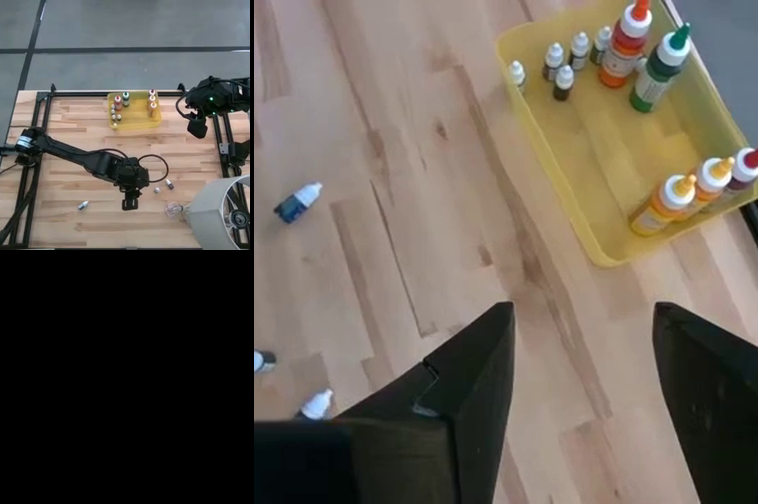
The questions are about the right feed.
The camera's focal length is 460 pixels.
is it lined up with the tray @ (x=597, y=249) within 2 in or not no
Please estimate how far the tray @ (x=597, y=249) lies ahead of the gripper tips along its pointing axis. 30.0 cm
